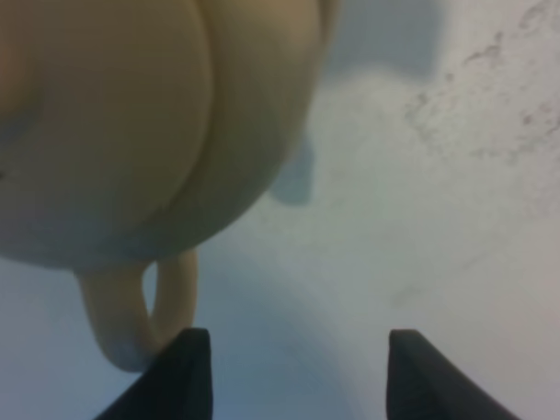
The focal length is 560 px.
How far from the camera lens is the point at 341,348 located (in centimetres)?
21.2

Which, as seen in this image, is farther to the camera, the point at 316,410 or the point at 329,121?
the point at 316,410

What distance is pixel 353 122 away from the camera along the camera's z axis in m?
0.162

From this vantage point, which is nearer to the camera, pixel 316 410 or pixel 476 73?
pixel 476 73

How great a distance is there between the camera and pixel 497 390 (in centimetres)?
22.4

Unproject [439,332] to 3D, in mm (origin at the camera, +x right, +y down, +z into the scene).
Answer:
(58, 45, 207)

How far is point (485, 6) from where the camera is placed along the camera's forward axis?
14.5 cm

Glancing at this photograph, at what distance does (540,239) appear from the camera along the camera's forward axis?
0.184 meters

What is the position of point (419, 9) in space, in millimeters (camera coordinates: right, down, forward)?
(36, -52, 146)

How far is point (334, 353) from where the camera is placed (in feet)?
0.698

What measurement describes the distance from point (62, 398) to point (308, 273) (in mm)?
116

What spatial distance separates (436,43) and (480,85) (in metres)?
0.018

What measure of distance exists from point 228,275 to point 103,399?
0.274ft

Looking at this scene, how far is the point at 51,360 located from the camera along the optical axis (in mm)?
215

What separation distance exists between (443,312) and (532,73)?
0.089 meters

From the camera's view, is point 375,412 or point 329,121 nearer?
point 329,121

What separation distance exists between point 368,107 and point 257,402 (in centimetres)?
13.1

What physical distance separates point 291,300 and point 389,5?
0.341 ft

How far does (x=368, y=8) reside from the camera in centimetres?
14.5

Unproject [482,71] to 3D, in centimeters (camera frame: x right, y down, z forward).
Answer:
(5.5, -3.8, 15.4)

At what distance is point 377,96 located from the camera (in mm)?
158
